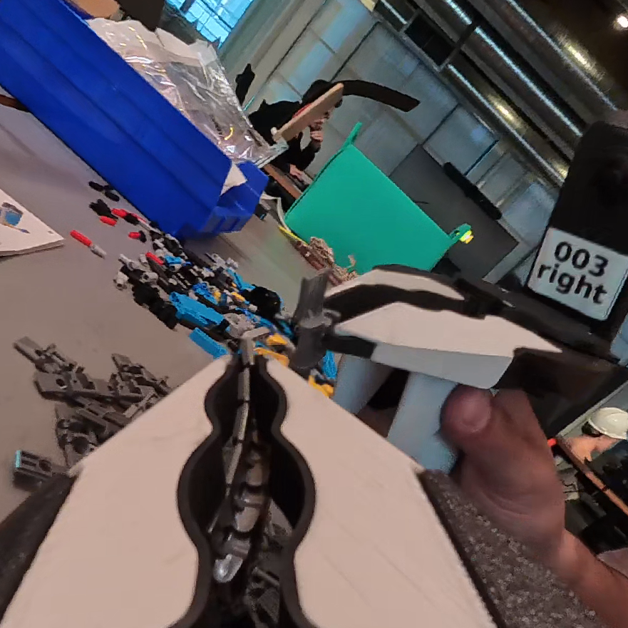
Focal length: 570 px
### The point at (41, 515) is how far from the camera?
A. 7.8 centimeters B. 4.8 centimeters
A. 7.8 centimeters

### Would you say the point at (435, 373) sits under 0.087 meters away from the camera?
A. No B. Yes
A. No

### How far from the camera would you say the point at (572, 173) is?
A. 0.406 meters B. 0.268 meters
B. 0.268 meters

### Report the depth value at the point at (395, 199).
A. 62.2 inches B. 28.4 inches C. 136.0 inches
A. 62.2 inches

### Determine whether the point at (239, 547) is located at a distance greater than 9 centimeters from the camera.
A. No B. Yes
B. Yes

